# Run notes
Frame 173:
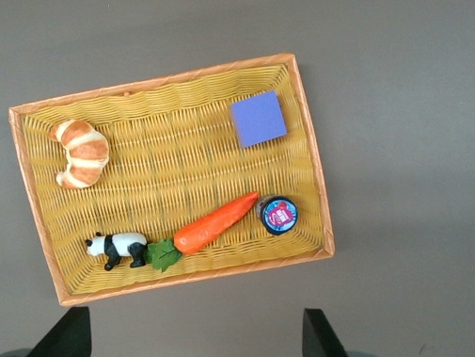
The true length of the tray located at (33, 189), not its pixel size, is 39.7 cm.
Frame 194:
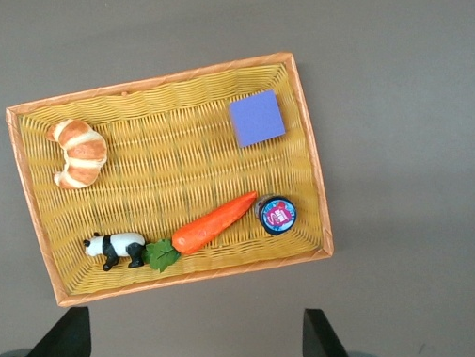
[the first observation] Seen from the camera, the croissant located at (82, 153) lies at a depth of 50.0 cm.
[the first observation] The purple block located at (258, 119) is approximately 6.5 cm in width.
